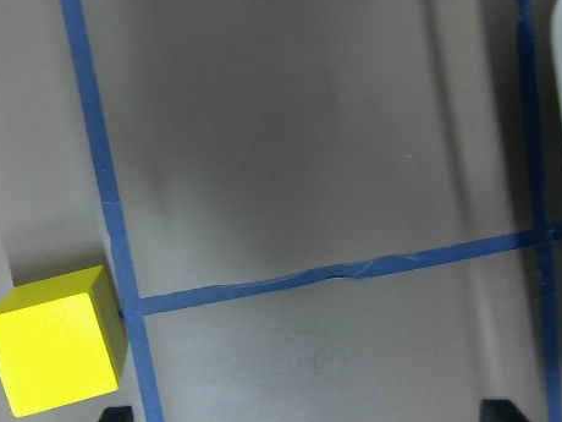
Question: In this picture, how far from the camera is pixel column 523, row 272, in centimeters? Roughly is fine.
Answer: Its depth is about 35 centimeters.

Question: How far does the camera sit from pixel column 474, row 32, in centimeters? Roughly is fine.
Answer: It's 32 centimeters away.

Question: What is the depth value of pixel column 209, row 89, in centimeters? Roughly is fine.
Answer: Looks like 30 centimeters.

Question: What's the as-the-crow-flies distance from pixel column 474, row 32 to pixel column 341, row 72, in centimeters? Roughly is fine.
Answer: Just about 8 centimeters.

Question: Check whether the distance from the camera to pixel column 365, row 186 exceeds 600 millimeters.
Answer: nope

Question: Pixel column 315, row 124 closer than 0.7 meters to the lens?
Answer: yep

